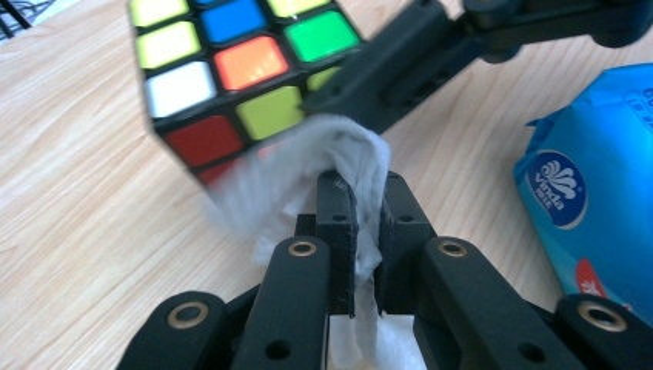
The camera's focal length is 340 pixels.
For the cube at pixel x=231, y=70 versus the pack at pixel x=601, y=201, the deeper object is the pack.
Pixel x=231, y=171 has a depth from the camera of 9.6 cm.
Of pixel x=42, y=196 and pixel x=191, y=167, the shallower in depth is pixel x=191, y=167.
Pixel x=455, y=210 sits 17.8 cm from the camera.
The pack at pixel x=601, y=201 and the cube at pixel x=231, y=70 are 13.9 cm apart.
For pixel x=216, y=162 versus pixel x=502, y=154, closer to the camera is pixel x=216, y=162.
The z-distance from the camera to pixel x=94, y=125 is 22.6 cm.
